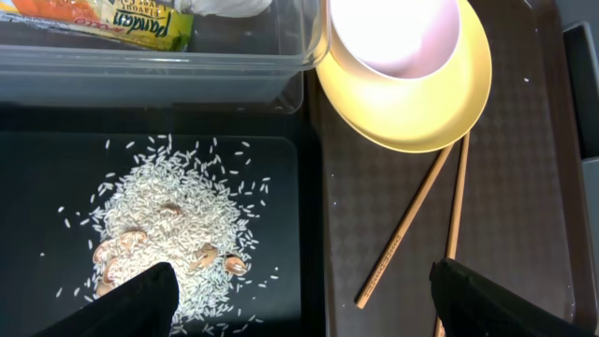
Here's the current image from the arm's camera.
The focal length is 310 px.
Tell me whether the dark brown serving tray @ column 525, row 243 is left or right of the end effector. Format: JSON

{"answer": "right"}

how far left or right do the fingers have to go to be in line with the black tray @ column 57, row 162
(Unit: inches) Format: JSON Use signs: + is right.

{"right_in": -7.2}

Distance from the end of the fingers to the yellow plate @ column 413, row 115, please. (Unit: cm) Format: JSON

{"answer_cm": 24.1}

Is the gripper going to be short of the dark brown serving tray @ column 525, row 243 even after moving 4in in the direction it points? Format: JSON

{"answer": true}

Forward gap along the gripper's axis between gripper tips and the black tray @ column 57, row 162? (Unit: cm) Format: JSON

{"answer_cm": 13.2}

